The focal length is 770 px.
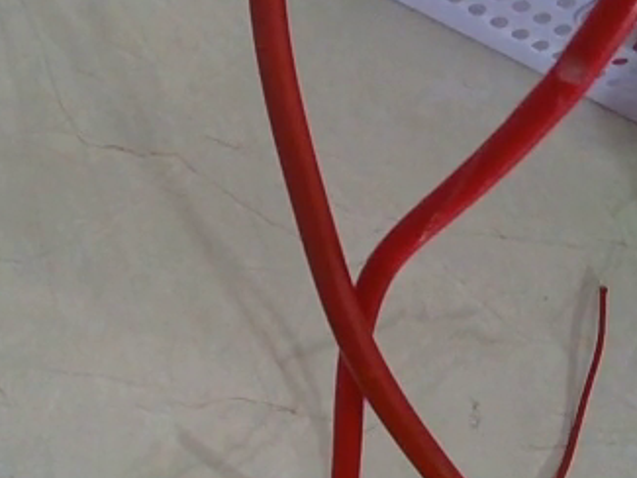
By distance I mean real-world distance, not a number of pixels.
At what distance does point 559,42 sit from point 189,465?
28.0cm

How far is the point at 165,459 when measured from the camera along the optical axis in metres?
0.247

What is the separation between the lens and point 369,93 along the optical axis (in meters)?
0.351

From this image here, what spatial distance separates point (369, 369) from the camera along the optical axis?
75mm

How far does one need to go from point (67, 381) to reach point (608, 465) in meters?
0.253

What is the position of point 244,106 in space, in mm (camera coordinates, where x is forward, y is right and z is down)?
(309, -30, -53)

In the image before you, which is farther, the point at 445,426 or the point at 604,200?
the point at 604,200

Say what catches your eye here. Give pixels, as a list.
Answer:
- red cable (306, 204)

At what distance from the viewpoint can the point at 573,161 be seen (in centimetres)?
41.9

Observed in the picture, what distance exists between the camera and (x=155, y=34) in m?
0.298

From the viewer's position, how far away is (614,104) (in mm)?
446

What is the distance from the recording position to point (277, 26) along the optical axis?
0.072 metres

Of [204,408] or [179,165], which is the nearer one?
[204,408]

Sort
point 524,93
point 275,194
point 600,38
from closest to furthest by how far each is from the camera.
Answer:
point 600,38 → point 275,194 → point 524,93

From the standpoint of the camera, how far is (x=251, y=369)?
27.4 centimetres

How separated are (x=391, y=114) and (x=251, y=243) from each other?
0.104 metres

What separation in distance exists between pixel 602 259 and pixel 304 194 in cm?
36.7

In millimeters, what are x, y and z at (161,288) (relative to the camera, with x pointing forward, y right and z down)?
(265, -54, 17)
